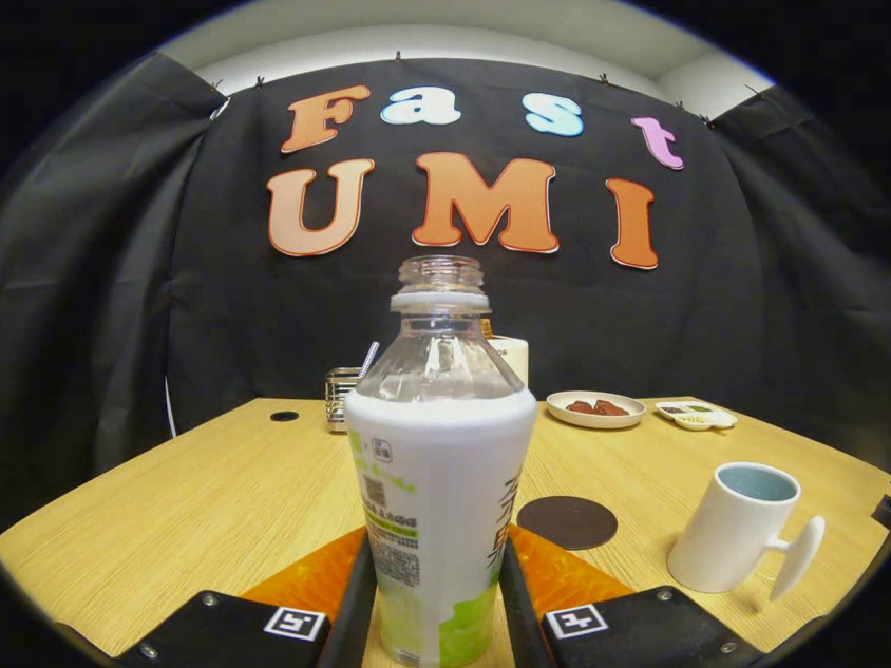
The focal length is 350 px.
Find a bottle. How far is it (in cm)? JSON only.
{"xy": [438, 487], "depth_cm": 8.8}
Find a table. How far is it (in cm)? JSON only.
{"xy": [197, 508], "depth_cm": 25.0}
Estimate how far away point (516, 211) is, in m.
0.673
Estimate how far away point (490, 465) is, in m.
0.089
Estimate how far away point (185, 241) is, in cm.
66.8
